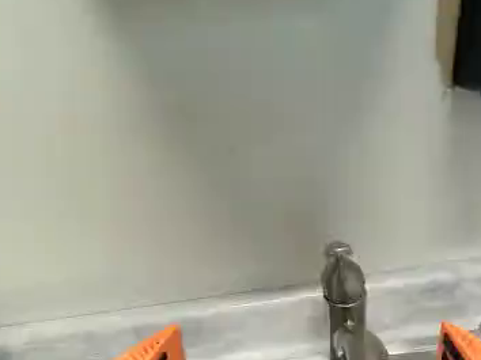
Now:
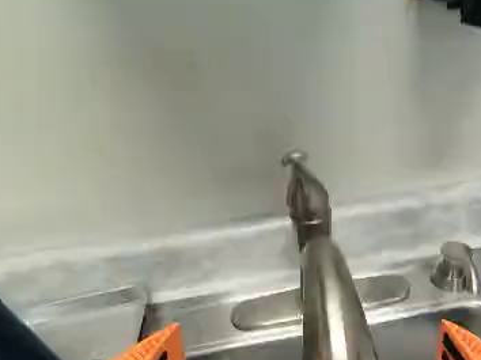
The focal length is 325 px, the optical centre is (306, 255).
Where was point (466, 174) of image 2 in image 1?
out of view
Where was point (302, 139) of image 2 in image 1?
[334, 214]
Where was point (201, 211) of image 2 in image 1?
[229, 281]
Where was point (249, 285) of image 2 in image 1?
[274, 359]
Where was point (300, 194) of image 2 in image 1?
[336, 278]
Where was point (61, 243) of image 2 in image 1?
[85, 311]
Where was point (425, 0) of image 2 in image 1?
[460, 90]
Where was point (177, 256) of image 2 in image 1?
[201, 326]
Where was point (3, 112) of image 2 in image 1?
[45, 187]
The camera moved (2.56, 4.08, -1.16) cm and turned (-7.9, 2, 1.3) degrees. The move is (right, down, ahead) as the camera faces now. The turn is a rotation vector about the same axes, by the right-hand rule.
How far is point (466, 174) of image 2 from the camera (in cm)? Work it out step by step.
Same point in image 1: out of view, so can't triangulate
Estimated depth: about 50.1 cm
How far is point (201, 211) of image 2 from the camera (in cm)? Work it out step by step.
Same point in image 1: (229, 281)
Lens distortion: small
With the camera's turn undone = (229, 281) rotated by (7.9, -2, -1.3) degrees = (217, 238)
Disparity in y = 238 - 211 = 27 px
Pixels from centre = 238 - 255 = -17 px
Depth = (focal length * move down - pixels from centre * move ahead) / disparity = (325 * 4.08 - (-17) * (-1.16)) / 27 = (1326 - 19.72) / 27 = 1306.28 / 27 = 48.4 cm
